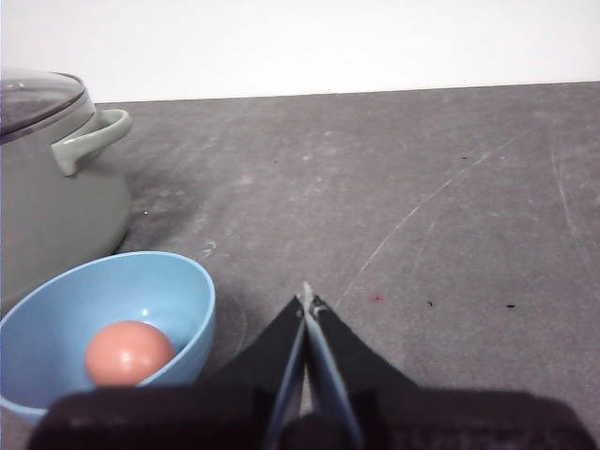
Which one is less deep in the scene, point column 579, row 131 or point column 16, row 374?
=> Point column 16, row 374.
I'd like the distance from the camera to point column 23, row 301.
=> Approximately 24.9 cm.
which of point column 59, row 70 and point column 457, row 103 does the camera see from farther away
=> Point column 59, row 70.
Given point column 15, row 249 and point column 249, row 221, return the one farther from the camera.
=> Point column 249, row 221.
